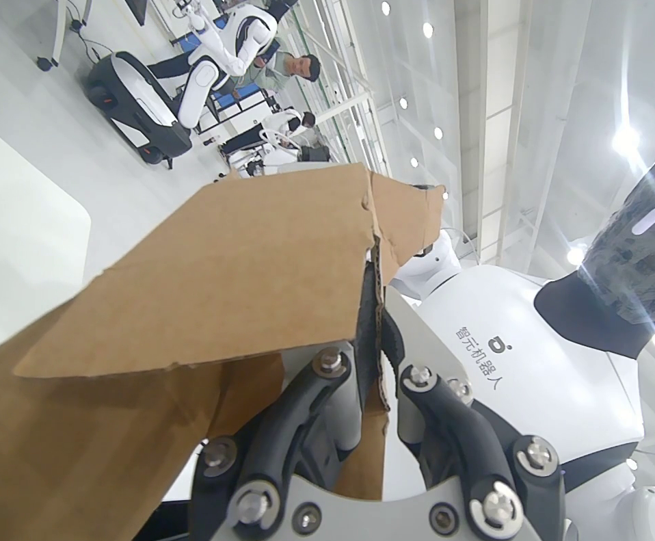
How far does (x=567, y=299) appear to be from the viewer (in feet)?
1.191

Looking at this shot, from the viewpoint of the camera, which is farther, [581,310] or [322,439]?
[581,310]

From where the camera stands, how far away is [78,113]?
2136 mm

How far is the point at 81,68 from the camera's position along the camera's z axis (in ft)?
7.807

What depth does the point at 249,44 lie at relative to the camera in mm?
2238

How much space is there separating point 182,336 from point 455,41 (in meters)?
6.264

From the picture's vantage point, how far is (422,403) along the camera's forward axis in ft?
0.257

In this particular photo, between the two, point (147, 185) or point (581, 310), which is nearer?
point (581, 310)

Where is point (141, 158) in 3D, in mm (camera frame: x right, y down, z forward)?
(-1364, -822, 2607)

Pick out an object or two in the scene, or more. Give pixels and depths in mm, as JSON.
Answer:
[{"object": "carton", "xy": [206, 284], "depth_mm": 103}]

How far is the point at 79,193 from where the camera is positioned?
186.0 cm

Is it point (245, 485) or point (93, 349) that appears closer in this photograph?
point (245, 485)

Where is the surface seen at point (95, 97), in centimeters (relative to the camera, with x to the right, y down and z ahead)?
(-151.5, -112.7, 232.5)

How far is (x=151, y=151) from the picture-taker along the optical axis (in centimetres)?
256.0

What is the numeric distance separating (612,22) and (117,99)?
4720 millimetres

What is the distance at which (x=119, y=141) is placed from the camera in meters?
2.447

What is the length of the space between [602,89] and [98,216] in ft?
16.779

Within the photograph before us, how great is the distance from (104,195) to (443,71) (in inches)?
212.99
